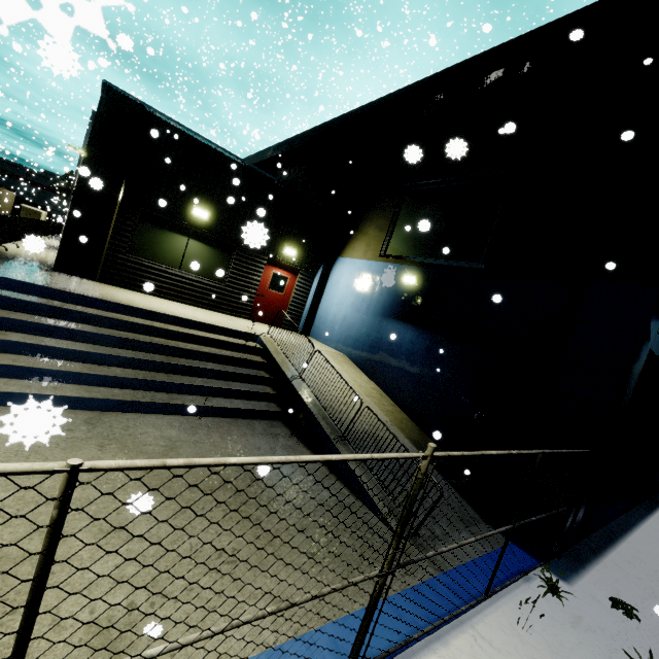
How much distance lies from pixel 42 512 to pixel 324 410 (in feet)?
15.4

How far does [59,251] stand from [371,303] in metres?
9.09

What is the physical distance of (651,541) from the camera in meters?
8.30

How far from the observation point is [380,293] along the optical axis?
11234mm

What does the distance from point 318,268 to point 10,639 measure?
1231cm

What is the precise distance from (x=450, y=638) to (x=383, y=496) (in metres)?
2.15

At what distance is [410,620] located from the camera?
3602 mm

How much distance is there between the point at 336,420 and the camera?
23.8 feet

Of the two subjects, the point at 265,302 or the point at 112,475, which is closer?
the point at 112,475

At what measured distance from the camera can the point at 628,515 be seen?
382 inches

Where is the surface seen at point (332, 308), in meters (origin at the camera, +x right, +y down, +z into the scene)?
(0.10, -0.84, 13.12)

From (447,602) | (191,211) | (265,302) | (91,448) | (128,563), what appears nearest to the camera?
(128,563)

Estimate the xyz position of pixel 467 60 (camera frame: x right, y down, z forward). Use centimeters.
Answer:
(386, -751, 919)

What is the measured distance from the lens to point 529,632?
4016 mm

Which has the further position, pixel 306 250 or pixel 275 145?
pixel 275 145

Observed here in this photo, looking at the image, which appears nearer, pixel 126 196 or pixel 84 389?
pixel 84 389

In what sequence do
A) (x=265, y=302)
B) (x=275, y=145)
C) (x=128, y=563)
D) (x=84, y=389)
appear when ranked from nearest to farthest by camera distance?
(x=128, y=563) < (x=84, y=389) < (x=265, y=302) < (x=275, y=145)

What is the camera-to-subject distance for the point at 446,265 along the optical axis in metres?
9.47

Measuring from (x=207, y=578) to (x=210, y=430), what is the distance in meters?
3.21

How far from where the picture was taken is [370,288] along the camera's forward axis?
11.7 meters

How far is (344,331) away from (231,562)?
30.1 ft

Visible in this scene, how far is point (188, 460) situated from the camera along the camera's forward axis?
1487 millimetres

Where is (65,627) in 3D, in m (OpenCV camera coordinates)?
(-2.02, 2.28, 2.52)
